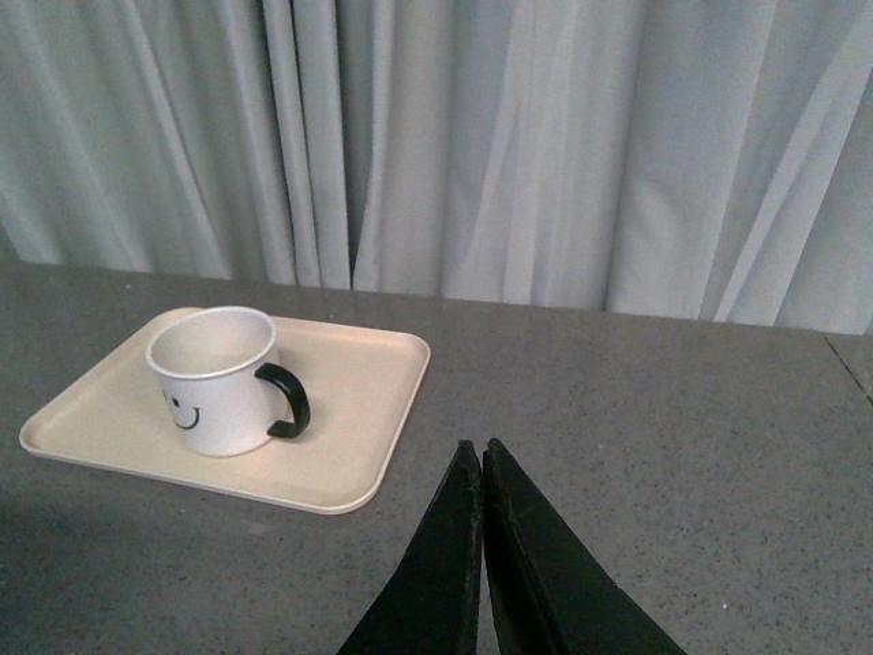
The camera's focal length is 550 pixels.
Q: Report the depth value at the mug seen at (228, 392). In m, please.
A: 0.385 m.
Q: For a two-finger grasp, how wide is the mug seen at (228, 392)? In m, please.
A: 0.085 m.
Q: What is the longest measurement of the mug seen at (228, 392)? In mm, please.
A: 120 mm.
